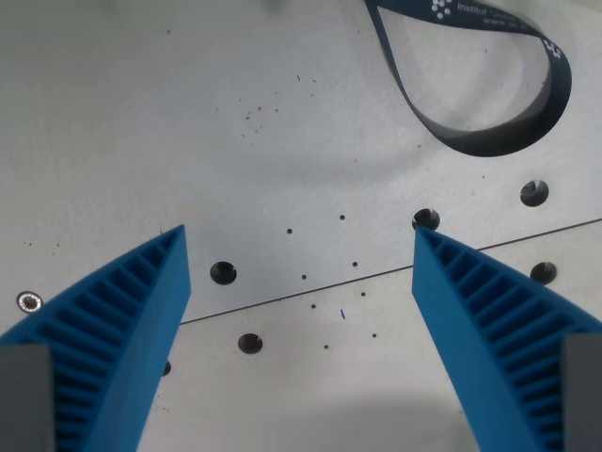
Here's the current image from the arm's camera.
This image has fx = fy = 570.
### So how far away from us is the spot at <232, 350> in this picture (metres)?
0.415 metres

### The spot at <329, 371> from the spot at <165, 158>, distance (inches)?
7.7 inches

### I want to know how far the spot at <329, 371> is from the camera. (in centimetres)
42.5 centimetres

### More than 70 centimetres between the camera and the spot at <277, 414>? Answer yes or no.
No

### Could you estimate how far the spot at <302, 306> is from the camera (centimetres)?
40.0 centimetres

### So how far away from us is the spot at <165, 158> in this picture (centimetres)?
35.1 centimetres

